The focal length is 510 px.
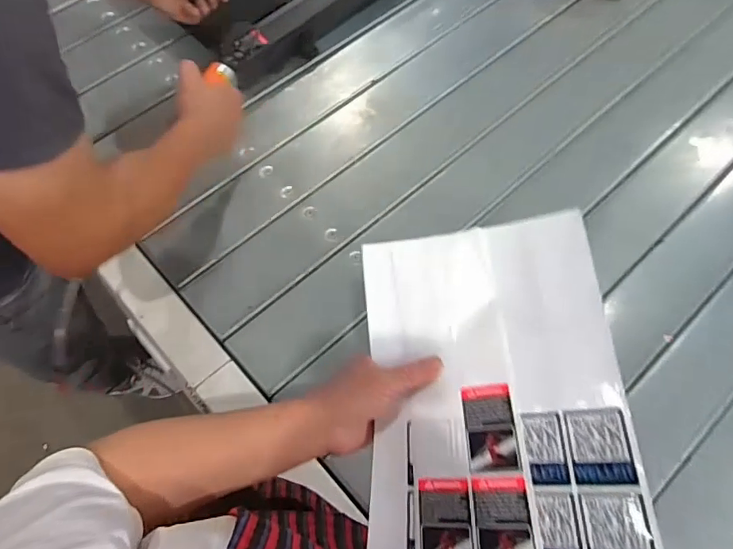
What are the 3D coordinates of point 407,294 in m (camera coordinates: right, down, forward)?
(0.032, 0.019, 0.457)

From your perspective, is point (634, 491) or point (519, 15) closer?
point (634, 491)

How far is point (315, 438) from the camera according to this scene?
0.389m

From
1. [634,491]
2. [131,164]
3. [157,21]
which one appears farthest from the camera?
[157,21]

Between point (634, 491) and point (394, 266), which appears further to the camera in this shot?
point (394, 266)

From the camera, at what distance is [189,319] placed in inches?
26.64

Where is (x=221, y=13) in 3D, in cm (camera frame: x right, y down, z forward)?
(-30.1, -53.2, 102.6)

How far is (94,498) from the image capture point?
0.275 m

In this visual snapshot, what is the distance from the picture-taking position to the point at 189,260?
0.711m

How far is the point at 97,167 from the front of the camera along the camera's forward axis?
39.4 centimetres

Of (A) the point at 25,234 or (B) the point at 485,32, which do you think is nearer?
(A) the point at 25,234

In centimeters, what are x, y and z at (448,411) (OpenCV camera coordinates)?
(5.9, 10.7, 40.6)

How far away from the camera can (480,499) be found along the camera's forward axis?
36.3cm

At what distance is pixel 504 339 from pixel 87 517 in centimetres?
31.3

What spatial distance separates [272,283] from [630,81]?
0.748m

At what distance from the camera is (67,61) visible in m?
0.800

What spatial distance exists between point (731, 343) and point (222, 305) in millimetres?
721

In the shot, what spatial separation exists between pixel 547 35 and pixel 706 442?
0.758m

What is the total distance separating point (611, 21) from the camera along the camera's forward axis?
1134 millimetres

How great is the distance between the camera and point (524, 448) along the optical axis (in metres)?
0.373

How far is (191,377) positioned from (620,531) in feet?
1.596

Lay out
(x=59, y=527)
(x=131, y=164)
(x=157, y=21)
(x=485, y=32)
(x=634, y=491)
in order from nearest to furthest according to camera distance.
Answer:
1. (x=59, y=527)
2. (x=634, y=491)
3. (x=131, y=164)
4. (x=157, y=21)
5. (x=485, y=32)

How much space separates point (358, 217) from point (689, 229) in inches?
20.36
